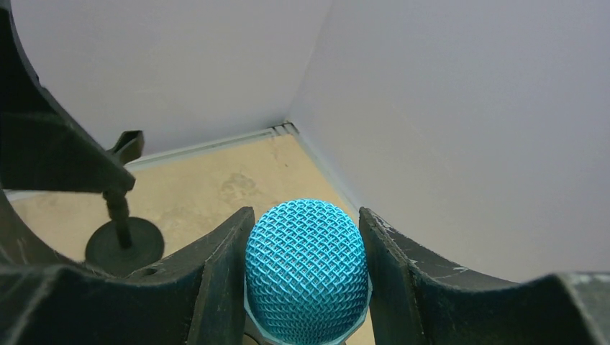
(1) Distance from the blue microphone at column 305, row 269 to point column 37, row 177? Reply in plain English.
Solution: Around 6.8in.
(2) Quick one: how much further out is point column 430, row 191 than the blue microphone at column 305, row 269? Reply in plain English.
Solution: About 18.7in.
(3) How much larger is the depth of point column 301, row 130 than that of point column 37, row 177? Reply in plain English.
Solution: I'd say 25.5in.
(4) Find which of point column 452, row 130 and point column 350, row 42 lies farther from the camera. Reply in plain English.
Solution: Point column 350, row 42 is further.
